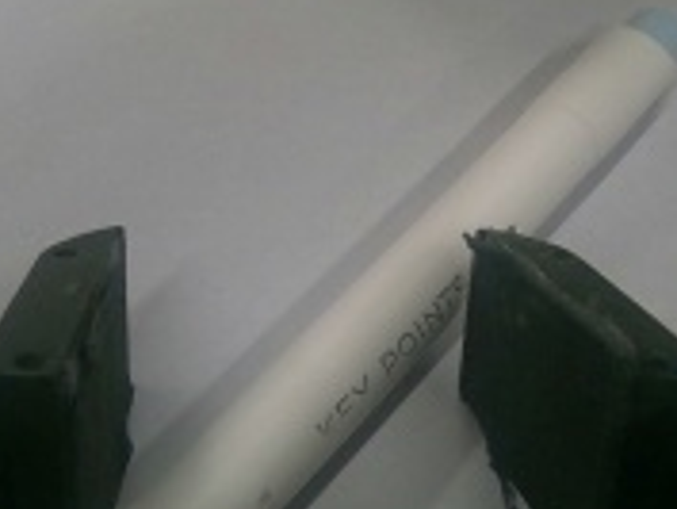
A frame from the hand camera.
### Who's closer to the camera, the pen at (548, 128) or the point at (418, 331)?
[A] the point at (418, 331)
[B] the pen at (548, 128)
A

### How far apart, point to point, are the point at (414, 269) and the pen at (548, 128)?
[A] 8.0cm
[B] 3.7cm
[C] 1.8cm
B

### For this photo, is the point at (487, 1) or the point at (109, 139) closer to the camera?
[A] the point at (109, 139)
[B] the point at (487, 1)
A

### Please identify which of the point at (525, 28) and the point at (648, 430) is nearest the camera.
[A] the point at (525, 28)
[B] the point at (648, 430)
B

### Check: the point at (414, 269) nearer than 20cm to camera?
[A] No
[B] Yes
B

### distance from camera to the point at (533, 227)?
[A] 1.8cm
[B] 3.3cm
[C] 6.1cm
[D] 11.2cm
D

